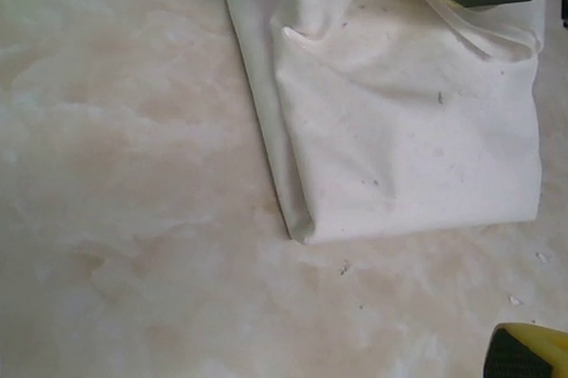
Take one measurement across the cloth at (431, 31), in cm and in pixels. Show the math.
True span ~ 19.1 cm
Opposite edges: (243, 52), (543, 20)
Span in pixels = sqrt((543 - 243)**2 + (52 - 20)**2) = 302 px
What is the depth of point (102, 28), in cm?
25.9
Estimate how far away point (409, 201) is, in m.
0.27
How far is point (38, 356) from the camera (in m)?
0.18
